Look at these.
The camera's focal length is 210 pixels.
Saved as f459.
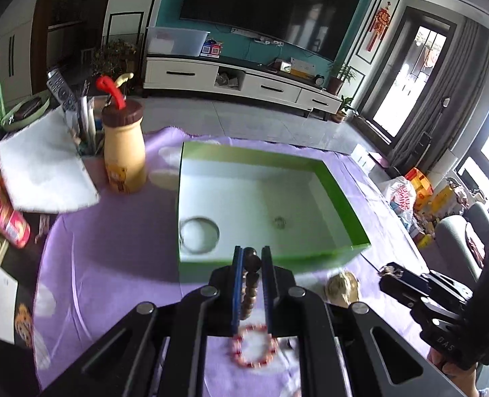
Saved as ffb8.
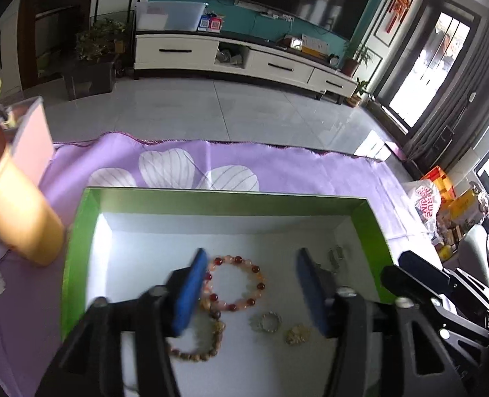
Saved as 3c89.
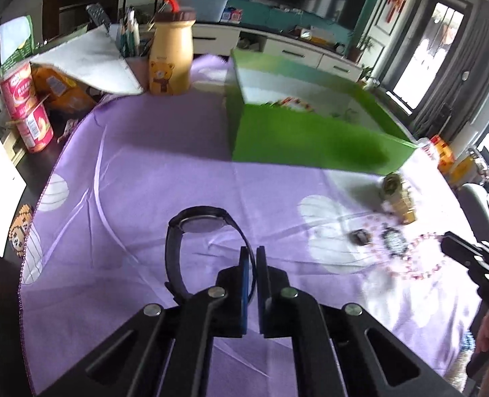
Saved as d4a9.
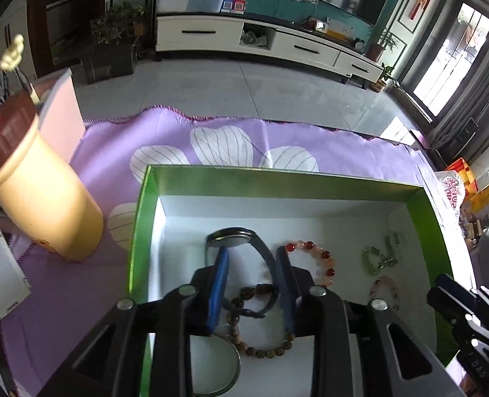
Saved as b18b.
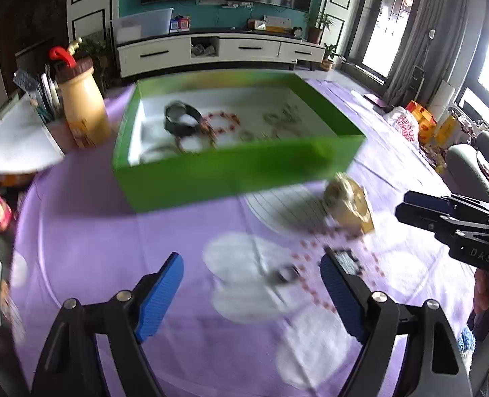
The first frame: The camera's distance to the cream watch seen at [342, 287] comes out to 0.251 m.
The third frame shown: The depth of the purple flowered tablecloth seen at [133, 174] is 0.184 m.
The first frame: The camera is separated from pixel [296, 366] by 0.191 m.
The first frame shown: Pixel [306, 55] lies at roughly 1.751 m from the camera.
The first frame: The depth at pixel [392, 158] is 1.973 m.
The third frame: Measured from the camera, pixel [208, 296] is 0.075 m away.
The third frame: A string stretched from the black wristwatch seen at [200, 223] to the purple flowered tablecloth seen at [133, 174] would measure 0.108 m.
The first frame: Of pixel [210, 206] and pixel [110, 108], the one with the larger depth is pixel [210, 206].
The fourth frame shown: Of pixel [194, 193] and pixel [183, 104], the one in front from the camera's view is pixel [194, 193].
